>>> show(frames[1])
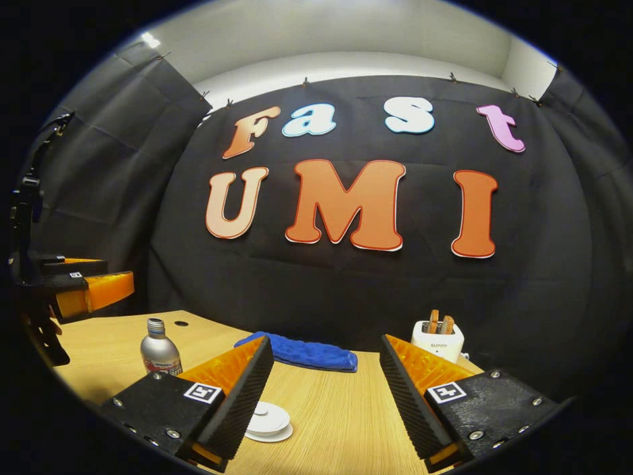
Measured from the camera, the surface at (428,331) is 17.0 inches away.
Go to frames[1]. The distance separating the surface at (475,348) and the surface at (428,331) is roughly 10.2 inches.
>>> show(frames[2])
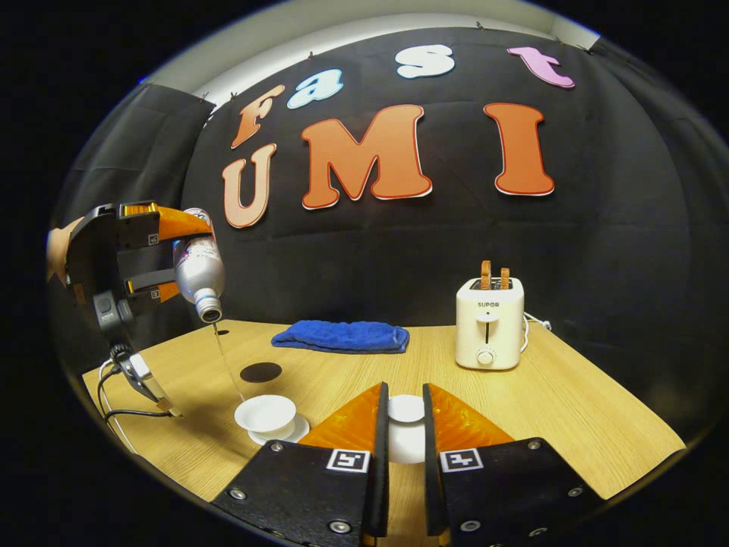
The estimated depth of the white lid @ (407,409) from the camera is 4.6 inches.
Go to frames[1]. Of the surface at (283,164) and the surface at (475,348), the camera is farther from the surface at (283,164).
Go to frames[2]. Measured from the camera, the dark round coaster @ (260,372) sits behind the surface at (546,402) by 9.4 inches.
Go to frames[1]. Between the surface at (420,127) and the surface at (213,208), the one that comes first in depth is the surface at (420,127).
